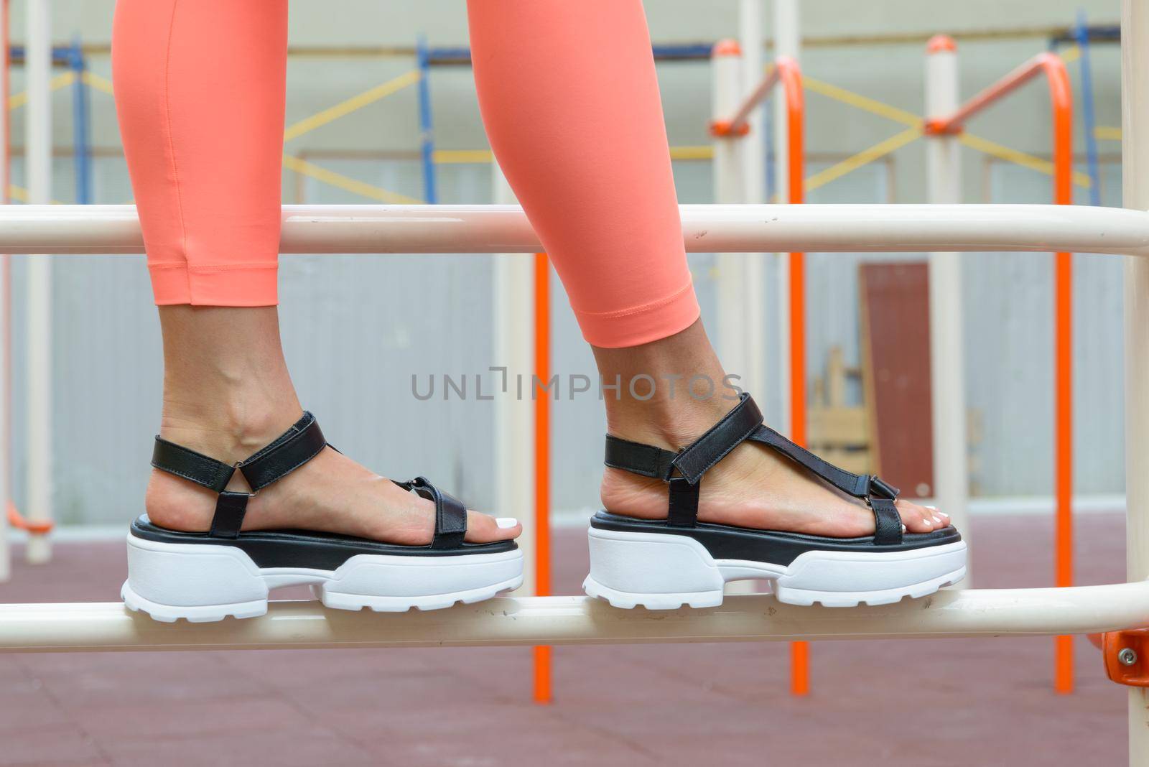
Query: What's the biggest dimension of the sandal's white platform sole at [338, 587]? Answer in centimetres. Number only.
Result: 25.9
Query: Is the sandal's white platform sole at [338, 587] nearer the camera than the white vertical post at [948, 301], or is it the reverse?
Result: sandal's white platform sole
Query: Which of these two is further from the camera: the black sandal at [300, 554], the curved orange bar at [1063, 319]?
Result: curved orange bar
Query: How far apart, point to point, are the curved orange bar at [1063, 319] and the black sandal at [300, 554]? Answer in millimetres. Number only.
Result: 1459
